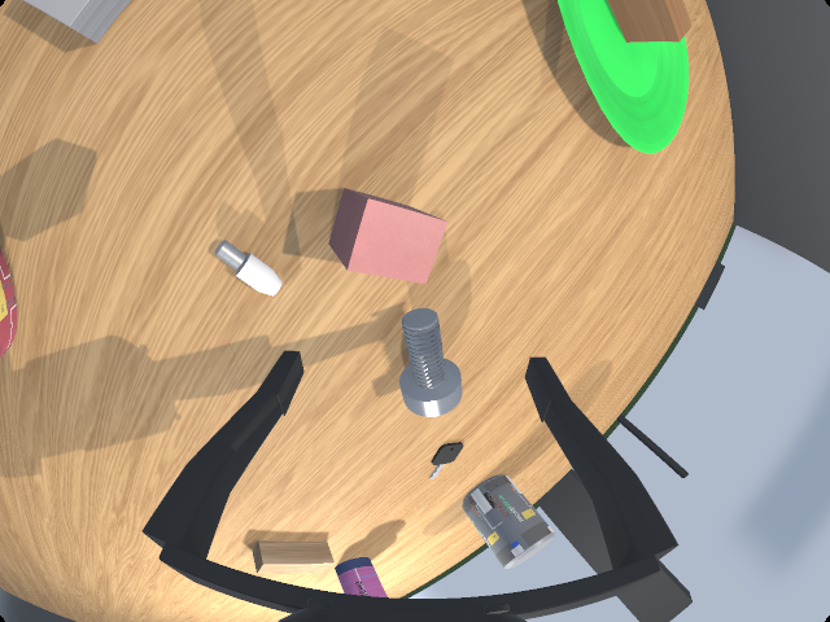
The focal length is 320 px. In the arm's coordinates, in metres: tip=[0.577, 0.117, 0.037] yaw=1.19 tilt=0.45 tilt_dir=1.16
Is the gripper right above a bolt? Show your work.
Bolt: at (428, 367)
Going straight down, the gripper lands at: (379, 318)
Error right in the image ≈ 0.018 m
Error up in the image ≈ -0.022 m
Image right, in the arm's axes = (cos(yaw), sin(yaw)) = (cos(1.19), sin(1.19)) = (0.372, 0.928)
Image up, in the arm's axes = (-sin(yaw), cos(yaw)) = (-0.928, 0.372)
Move = error right × image right + error up × image up = 0.018 × (0.372, 0.928) + (-0.022) × (-0.928, 0.372) = (0.027, 0.009) m
New position = tip + move = (0.577, 0.117) + (0.027, 0.009) = (0.604, 0.126) m
Length of the move = √(0.027² + 0.009²) = 0.028 m
Lined up (within 0.02 m)? 0.028 ≥ 0.02, so no
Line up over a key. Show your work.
Key: at (445, 455)
Going straight down, the gripper lands at: (379, 318)
Error right in the image ≈ 0.055 m
Error up in the image ≈ -0.158 m
Image right, in the arm's axes = (cos(yaw), sin(yaw)) = (cos(1.19), sin(1.19)) = (0.372, 0.928)
Image up, in the arm's axes = (-sin(yaw), cos(yaw)) = (-0.928, 0.372)
Move = error right × image right + error up × image up = 0.055 × (0.372, 0.928) + (-0.158) × (-0.928, 0.372) = (0.167, -0.008) m
New position = tip + move = (0.577, 0.117) + (0.167, -0.008) = (0.744, 0.109) m
Length of the move = √(0.167² + (-0.008)²) = 0.167 m
Already lined up (within 0.02 m)? 0.167 ≥ 0.02, so no
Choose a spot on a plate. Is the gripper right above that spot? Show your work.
Plate: at (629, 75)
Going straight down, the gripper lands at: (379, 318)
Error right in the image ≈ 0.209 m
Error up in the image ≈ 0.181 m
Image right, in the arm's axes = (cos(yaw), sin(yaw)) = (cos(1.19), sin(1.19)) = (0.372, 0.928)
Image up, in the arm's axes = (-sin(yaw), cos(yaw)) = (-0.928, 0.372)
Move = error right × image right + error up × image up = 0.209 × (0.372, 0.928) + 0.181 × (-0.928, 0.372) = (-0.090, 0.261) m
New position = tip + move = (0.577, 0.117) + (-0.090, 0.261) = (0.487, 0.378) m
Length of the move = √((-0.090)² + 0.261²) = 0.276 m
Lined up (within 0.02 m)? 0.276 ≥ 0.02, so no
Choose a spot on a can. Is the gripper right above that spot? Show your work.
Can: at (506, 521)
Going straight down, the gripper lands at: (379, 318)
Error right in the image ≈ 0.113 m
Error up in the image ≈ -0.263 m
Image right, in the arm's axes = (cos(yaw), sin(yaw)) = (cos(1.19), sin(1.19)) = (0.372, 0.928)
Image up, in the arm's axes = (-sin(yaw), cos(yaw)) = (-0.928, 0.372)
Move = error right × image right + error up × image up = 0.113 × (0.372, 0.928) + (-0.263) × (-0.928, 0.372) = (0.286, 0.007) m
New position = tip + move = (0.577, 0.117) + (0.286, 0.007) = (0.863, 0.124) m
Length of the move = √(0.286² + 0.007²) = 0.286 m
Lined up (within 0.02 m)? 0.286 ≥ 0.02, so no
